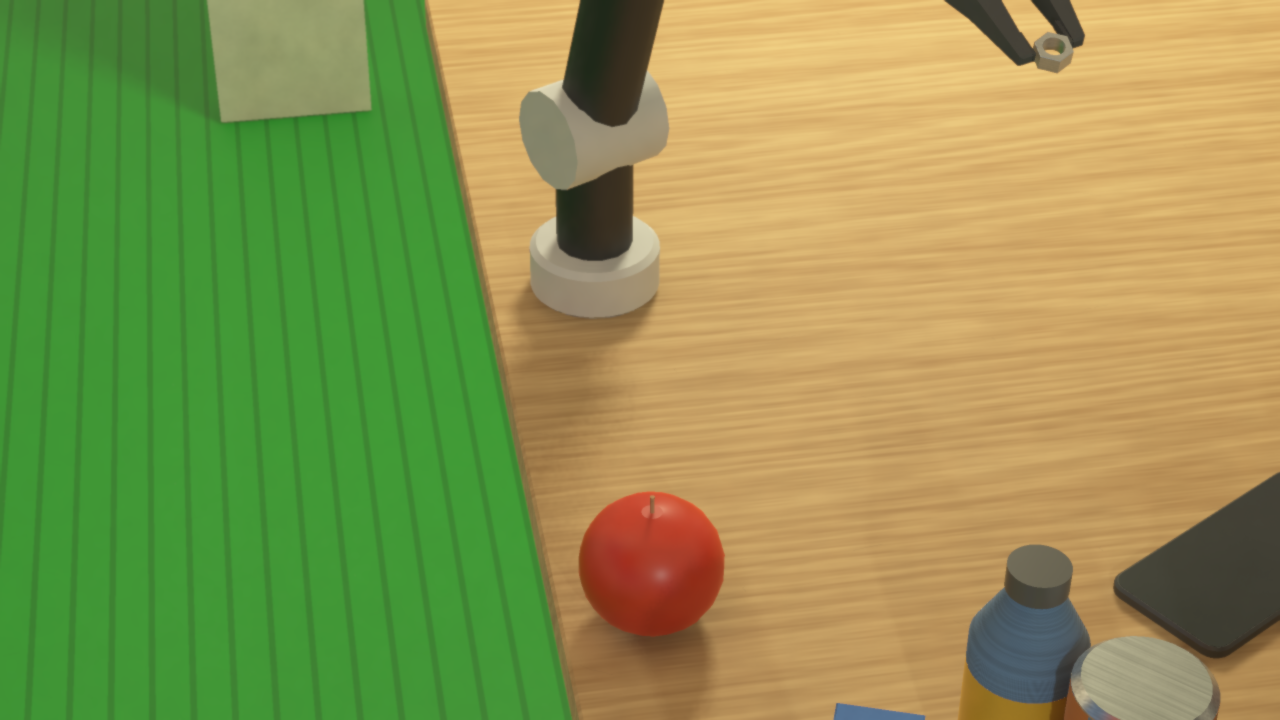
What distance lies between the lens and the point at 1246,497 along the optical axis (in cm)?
131.4

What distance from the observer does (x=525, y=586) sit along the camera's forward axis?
7.655 ft

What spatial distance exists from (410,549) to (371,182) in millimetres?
719

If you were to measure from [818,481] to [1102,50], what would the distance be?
0.574m

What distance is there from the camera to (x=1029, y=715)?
1.073m

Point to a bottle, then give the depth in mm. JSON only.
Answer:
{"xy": [1024, 642], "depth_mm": 1058}

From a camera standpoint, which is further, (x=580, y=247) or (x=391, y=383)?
(x=391, y=383)

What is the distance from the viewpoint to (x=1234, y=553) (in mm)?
1275

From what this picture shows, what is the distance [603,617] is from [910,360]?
31.7 centimetres

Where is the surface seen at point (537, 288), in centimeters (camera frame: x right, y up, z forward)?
(-6.5, 4.6, 147.3)

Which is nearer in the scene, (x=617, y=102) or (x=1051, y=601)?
(x=1051, y=601)

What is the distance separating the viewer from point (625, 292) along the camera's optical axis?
1.456m

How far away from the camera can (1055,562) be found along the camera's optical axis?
3.470 ft

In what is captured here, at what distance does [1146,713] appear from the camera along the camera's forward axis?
101.5cm

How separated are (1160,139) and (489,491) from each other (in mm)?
1009

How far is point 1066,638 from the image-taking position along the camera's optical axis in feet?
3.480

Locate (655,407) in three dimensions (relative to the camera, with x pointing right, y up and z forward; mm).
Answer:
(9, -29, 1392)

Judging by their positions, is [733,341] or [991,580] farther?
[733,341]
